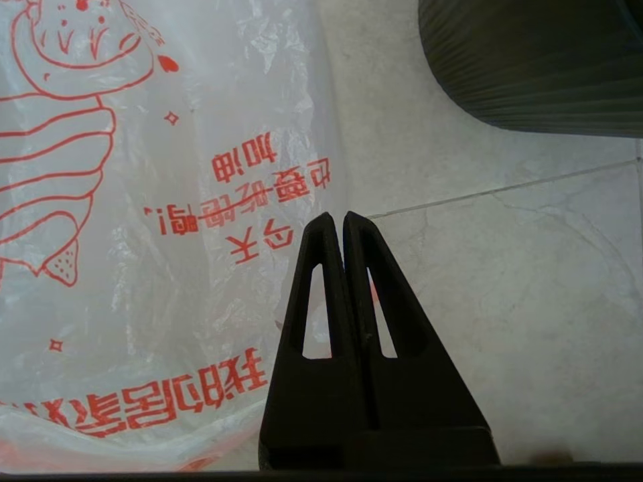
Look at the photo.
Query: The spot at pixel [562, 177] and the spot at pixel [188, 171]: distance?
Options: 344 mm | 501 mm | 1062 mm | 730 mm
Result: 344 mm
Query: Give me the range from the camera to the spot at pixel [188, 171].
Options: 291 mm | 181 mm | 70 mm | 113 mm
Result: 291 mm
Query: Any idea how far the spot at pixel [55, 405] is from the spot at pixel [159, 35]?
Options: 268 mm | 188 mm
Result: 268 mm
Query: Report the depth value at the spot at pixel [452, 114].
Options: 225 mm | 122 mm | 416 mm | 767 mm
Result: 416 mm
